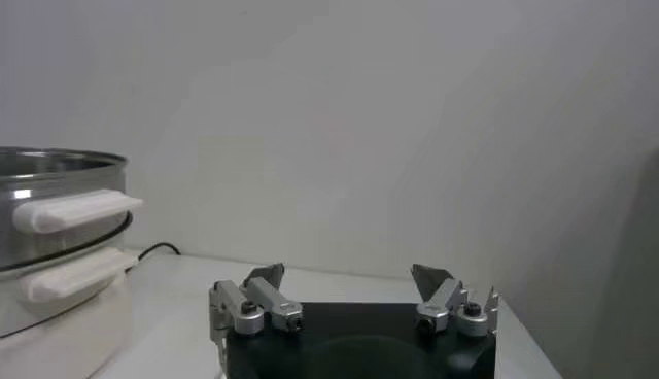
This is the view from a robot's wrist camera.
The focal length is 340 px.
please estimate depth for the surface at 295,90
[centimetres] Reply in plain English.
The camera is separated from the surface at 295,90 by 59.6 cm.
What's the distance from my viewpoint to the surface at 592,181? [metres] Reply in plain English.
In camera coordinates, the surface at 592,181 has a depth of 0.542 m.
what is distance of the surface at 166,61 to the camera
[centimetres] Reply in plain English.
The surface at 166,61 appears at a camera distance of 63.1 cm.
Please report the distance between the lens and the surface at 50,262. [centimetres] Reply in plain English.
The range from the camera to the surface at 50,262 is 28.1 cm.
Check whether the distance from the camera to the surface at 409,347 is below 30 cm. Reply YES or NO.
YES
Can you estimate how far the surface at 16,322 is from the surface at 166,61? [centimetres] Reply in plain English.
Going straight from the surface at 166,61 to the surface at 16,322 covers 50.7 cm.
